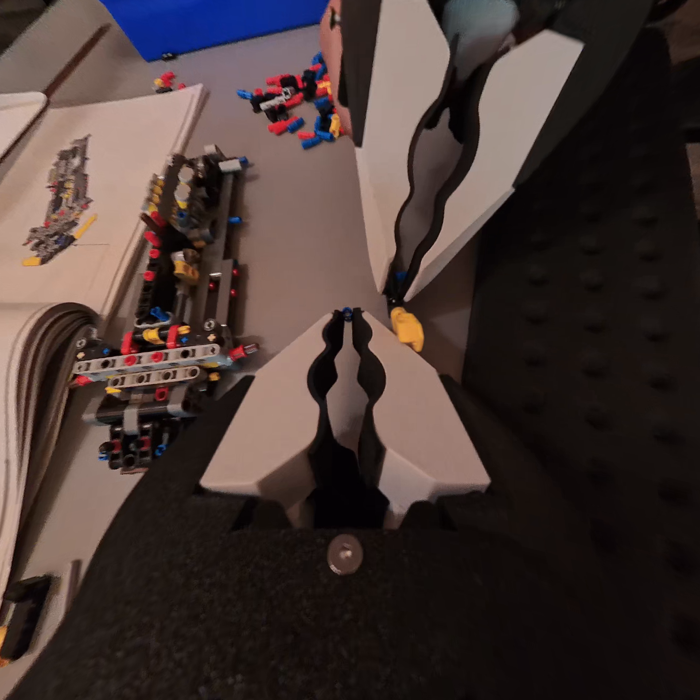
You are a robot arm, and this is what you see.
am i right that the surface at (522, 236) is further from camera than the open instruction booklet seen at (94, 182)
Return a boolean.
false
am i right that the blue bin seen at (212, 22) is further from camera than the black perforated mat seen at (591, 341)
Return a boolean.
true
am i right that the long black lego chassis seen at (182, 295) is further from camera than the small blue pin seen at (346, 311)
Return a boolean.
true
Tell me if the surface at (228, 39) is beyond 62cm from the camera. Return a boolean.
false
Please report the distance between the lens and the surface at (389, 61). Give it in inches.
3.9in
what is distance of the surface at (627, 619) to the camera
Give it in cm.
9.7cm
